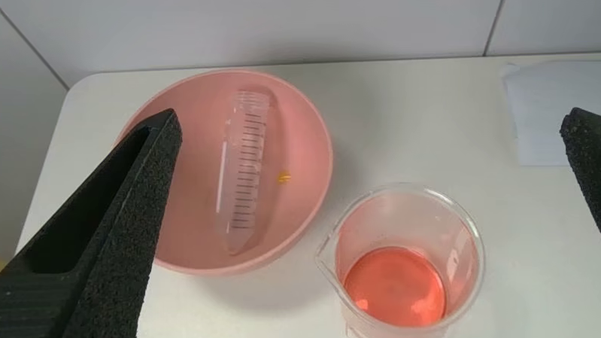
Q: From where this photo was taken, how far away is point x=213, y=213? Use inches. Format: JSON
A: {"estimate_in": 15.1}
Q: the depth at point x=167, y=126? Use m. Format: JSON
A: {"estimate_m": 0.114}
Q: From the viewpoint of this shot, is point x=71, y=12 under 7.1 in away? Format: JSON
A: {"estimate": false}
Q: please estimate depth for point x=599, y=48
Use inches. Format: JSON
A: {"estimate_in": 16.4}
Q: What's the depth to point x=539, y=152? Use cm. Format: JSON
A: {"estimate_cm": 37.8}
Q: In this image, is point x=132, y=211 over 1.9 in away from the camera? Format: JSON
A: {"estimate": true}
